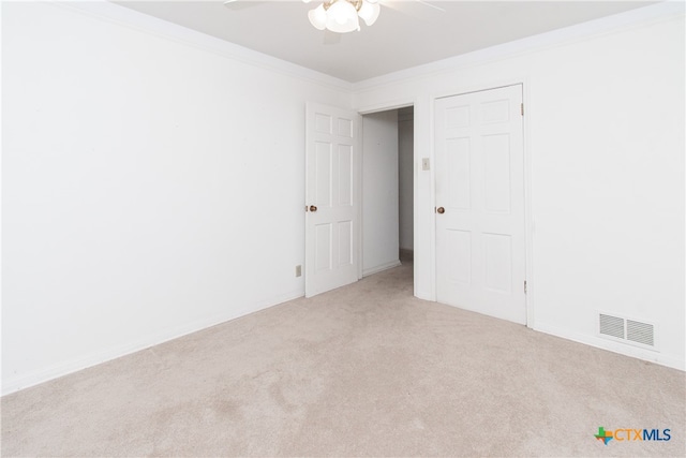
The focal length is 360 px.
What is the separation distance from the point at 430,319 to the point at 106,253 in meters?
2.56

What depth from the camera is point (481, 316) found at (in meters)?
3.20

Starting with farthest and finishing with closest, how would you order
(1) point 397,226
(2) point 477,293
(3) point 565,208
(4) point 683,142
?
1. (1) point 397,226
2. (2) point 477,293
3. (3) point 565,208
4. (4) point 683,142

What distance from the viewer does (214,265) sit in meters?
3.04

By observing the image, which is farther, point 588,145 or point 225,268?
point 225,268

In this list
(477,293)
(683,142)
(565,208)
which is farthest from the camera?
(477,293)

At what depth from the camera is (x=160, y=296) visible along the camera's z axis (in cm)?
271

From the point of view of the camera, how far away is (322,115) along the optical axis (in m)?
3.78

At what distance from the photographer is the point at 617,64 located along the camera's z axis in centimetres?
248

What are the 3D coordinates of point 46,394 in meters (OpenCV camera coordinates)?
(-1.71, 0.95, 2.06)

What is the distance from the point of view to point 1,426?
1.77 m

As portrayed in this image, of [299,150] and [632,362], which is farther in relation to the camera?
[299,150]

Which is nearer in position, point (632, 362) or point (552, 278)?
point (632, 362)

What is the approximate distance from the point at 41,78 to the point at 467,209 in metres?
3.29

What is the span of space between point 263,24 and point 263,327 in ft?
7.81

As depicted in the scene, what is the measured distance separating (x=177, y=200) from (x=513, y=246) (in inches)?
110

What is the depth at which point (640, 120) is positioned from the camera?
2.41 metres

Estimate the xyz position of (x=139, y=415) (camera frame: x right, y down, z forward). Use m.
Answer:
(-1.05, 0.97, 1.85)

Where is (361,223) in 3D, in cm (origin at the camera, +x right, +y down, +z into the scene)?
(23, -7, 444)

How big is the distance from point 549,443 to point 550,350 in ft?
3.54

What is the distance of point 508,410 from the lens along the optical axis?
6.11 ft

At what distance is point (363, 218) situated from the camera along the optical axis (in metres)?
4.57

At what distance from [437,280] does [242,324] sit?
192cm
